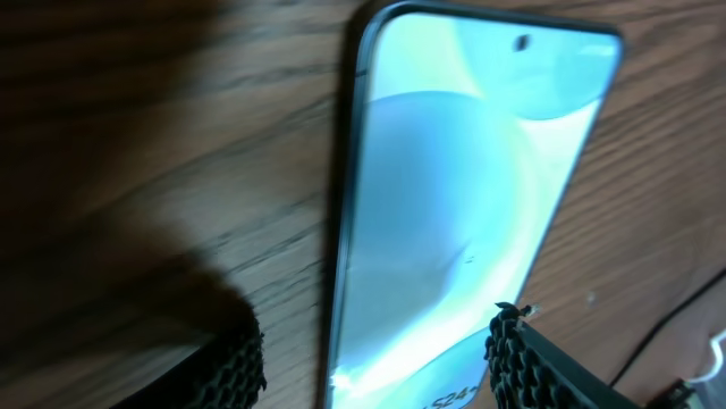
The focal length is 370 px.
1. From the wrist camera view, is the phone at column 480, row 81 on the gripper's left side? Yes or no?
no
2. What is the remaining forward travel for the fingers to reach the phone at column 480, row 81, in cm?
Still 0.9 cm.
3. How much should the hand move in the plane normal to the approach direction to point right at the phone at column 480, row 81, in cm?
You'd move 2.5 cm to the right and 6.2 cm up.
